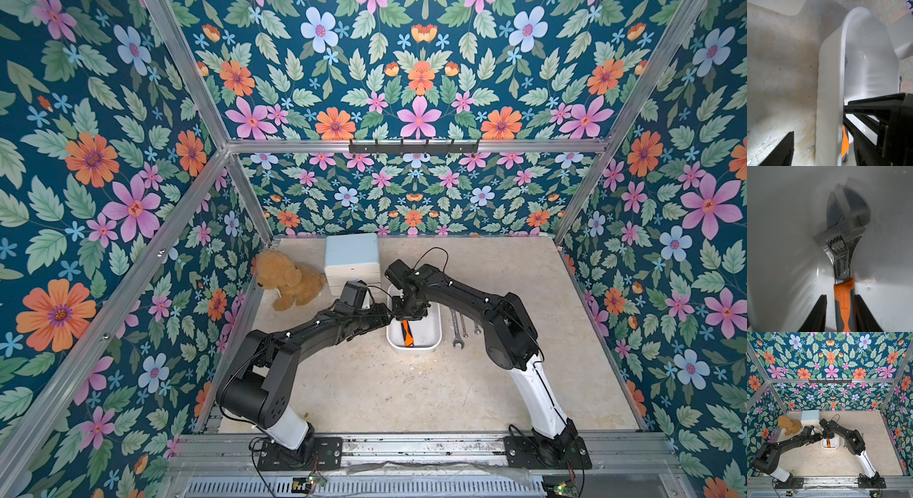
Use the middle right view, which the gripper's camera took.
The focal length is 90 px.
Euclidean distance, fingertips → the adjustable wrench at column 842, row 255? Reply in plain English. The distance from the fingertips to the adjustable wrench at column 842, row 255 is 4.5 cm.
